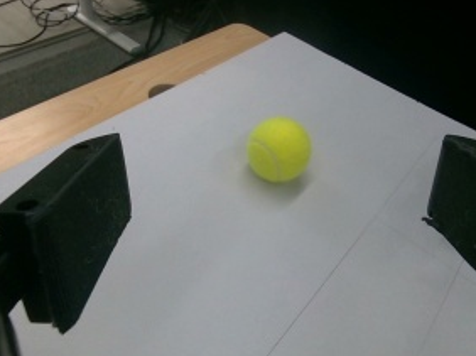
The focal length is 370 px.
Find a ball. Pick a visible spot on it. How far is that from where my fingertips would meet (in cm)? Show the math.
Where the fingertips would meet: pixel (272, 169), depth ≈ 10.8 cm
Ball: pixel (279, 151), depth ≈ 35.3 cm
Forward = object depth - fingertip depth = 35.3 - 10.8 = 24.5 cm
Right of the fingertips ≈ 1.8 cm
Down from the fingertips ≈ -2.9 cm
Distance = sqrt(forward^2 + right^2 + down^2) = sqrt(24.5^2 + 1.8^2 + (-2.9)^2) = 24.7 cm
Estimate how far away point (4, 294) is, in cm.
6.5
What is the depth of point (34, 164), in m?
0.366
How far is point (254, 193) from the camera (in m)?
0.384
